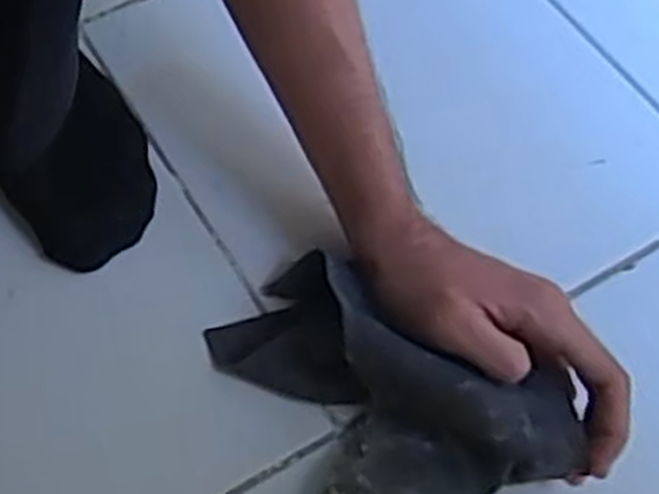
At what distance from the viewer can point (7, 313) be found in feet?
1.703

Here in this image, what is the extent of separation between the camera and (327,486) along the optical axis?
1.676ft

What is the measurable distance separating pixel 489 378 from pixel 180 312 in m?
0.163

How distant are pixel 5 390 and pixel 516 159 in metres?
0.384

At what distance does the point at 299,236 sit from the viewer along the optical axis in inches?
24.73

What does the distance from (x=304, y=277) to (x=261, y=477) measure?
110mm

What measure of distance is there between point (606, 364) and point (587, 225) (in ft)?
0.565

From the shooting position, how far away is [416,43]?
2.451 feet

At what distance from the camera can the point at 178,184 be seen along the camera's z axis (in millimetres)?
578

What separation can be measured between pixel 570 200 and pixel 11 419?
15.12 inches

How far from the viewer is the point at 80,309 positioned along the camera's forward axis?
1.753ft

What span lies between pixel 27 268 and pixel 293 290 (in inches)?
5.90

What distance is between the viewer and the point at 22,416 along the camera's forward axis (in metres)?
0.507

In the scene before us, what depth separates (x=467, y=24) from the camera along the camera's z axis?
736 mm

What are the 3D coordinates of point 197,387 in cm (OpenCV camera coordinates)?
(-7.4, 7.6, 53.5)

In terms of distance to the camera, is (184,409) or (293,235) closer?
(184,409)

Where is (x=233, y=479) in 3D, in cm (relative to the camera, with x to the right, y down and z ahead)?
(-5.3, 11.8, 52.0)

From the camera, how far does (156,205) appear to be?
1.849 ft

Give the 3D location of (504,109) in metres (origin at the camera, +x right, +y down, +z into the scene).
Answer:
(0.114, -0.098, 0.716)
